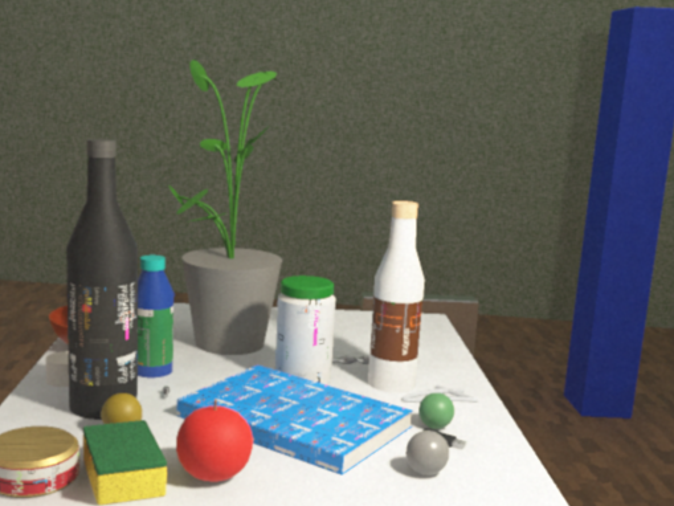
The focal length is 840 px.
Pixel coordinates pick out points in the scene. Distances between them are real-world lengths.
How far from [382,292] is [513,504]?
319mm

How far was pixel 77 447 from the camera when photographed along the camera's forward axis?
76.1cm

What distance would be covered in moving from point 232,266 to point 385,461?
0.370 meters

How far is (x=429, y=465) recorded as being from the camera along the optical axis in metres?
0.805

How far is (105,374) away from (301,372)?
0.798 ft

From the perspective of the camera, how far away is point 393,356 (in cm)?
102.5

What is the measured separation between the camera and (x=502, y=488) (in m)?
0.809

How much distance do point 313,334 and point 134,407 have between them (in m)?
0.245

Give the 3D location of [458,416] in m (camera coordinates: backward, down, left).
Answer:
(-0.974, 0.189, -0.140)

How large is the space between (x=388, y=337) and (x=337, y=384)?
0.304ft

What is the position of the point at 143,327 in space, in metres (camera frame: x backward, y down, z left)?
(-1.016, 0.092, 0.238)

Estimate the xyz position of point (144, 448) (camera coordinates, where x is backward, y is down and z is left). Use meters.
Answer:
(-0.760, 0.181, 0.177)

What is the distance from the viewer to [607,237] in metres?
2.485

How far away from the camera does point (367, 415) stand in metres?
0.907

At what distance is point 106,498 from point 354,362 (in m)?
0.469

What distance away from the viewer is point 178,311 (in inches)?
51.81

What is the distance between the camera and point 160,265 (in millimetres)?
1017

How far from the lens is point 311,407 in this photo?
919 mm
